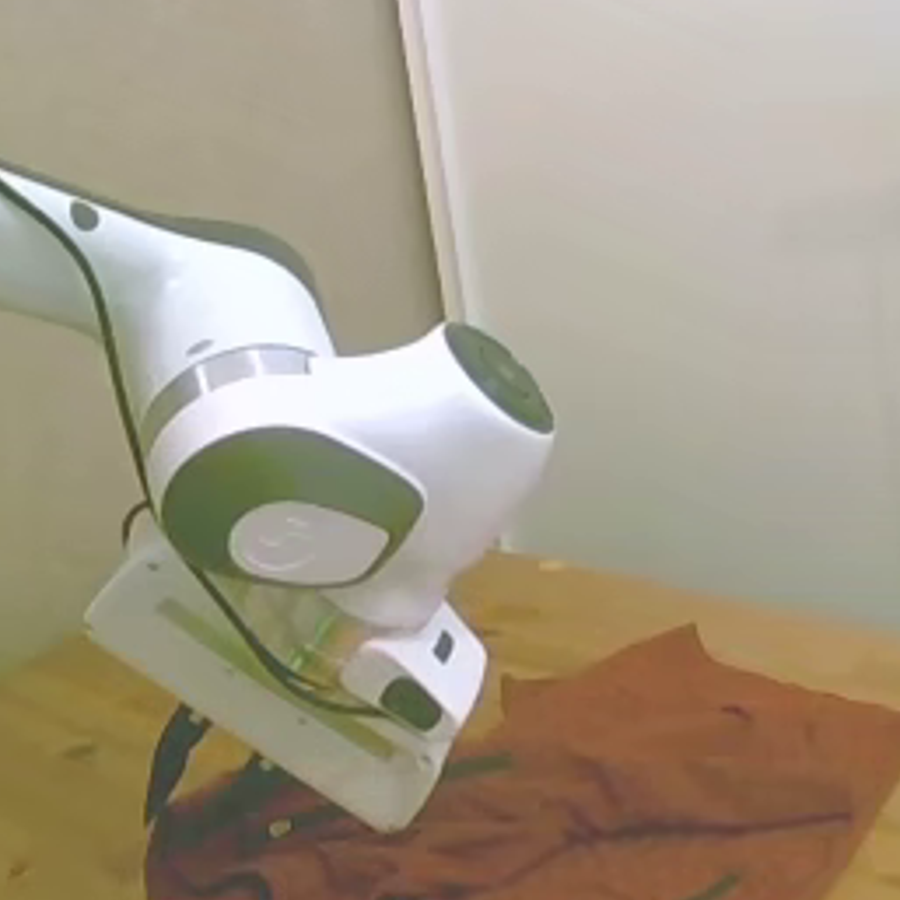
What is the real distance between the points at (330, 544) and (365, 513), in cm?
2.1
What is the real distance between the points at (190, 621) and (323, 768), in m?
0.103
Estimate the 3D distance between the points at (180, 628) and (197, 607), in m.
0.015
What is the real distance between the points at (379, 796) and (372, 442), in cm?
22.9
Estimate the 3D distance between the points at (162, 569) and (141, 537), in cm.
2.4
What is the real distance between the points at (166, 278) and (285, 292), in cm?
5.3
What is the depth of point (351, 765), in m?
0.704
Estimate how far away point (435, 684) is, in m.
0.670
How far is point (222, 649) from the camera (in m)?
0.696
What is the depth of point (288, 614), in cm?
64.9
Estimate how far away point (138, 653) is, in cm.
70.3
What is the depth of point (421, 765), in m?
0.688
